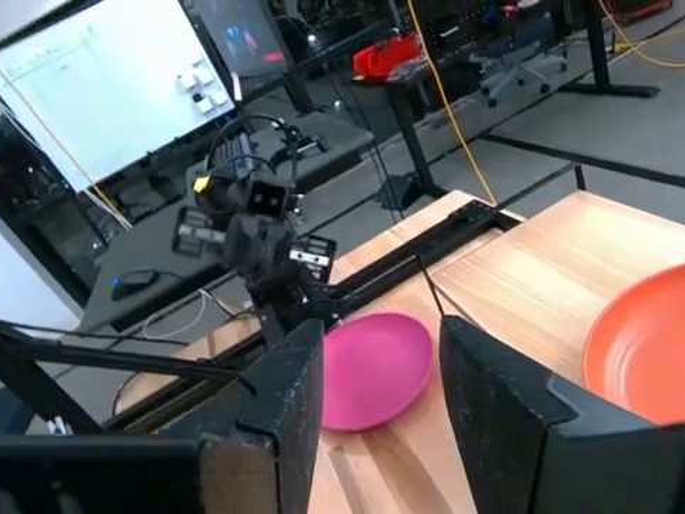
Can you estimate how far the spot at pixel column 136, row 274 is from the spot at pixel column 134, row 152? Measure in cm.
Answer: approx 230.0 cm
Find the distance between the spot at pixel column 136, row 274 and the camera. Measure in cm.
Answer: I'd estimate 105.7 cm.
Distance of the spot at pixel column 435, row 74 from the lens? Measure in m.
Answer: 2.347 m, roughly.
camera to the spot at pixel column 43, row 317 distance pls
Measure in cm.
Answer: It's 331.1 cm away.
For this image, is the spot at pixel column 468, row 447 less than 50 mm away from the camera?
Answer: nope
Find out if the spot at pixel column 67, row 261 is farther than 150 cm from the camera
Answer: yep
